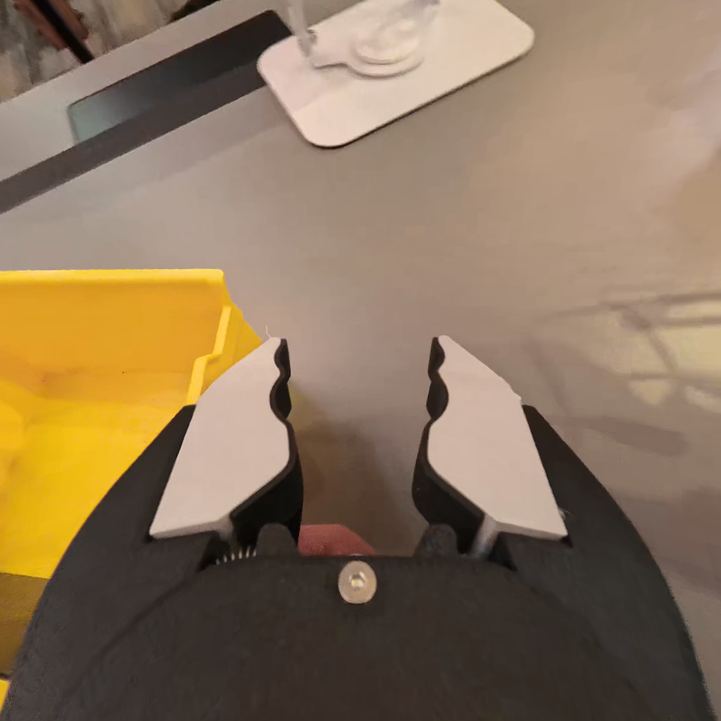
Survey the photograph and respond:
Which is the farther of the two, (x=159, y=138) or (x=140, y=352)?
(x=159, y=138)

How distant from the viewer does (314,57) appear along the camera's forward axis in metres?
0.309

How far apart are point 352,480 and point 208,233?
23.0 centimetres

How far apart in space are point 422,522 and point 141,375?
210mm

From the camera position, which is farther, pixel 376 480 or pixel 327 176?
pixel 327 176

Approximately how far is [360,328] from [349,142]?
0.584 feet

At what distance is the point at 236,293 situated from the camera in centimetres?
24.1

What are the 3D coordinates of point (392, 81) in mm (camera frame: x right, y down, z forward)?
(29, -253, 290)

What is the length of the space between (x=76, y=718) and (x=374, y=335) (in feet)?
0.633

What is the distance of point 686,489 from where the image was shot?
16.3 centimetres

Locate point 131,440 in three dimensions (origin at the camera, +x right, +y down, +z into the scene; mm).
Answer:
(-152, 54, 206)

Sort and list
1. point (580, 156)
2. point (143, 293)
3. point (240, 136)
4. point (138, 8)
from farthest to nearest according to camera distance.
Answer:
1. point (138, 8)
2. point (240, 136)
3. point (580, 156)
4. point (143, 293)

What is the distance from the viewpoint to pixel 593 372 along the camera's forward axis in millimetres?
189

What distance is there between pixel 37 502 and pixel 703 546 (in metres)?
0.380

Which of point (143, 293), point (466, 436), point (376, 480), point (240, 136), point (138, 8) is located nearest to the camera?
point (466, 436)

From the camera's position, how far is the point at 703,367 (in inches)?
7.15

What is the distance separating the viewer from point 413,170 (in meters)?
0.258

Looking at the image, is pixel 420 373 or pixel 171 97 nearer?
pixel 420 373

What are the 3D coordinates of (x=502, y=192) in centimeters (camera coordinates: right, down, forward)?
(10.8, -12.7, 24.0)

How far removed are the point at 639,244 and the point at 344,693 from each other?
282mm

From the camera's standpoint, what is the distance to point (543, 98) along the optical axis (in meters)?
0.265

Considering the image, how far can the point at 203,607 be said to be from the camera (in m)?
0.046

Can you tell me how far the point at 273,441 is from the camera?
0.078m
